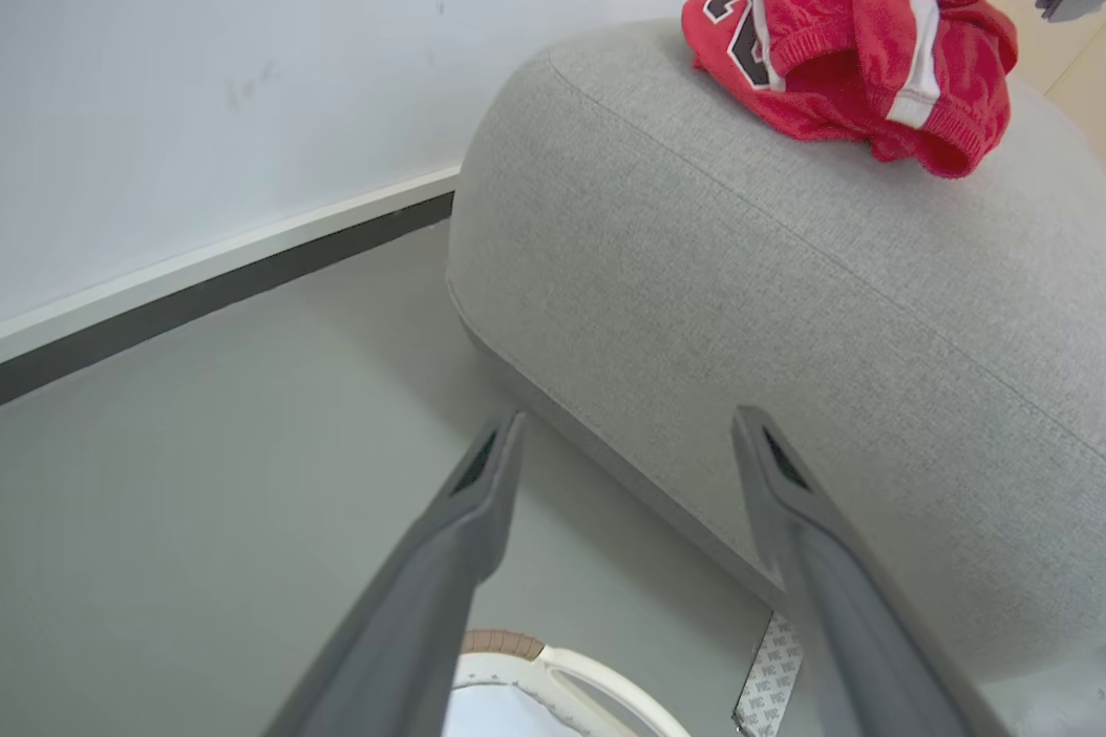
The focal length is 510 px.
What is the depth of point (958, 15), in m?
0.294
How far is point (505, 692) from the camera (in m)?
0.305
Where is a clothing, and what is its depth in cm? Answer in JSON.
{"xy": [860, 61], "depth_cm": 27.7}
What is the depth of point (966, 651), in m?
0.327
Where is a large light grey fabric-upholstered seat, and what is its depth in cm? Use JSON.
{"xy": [706, 266], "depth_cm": 30.8}
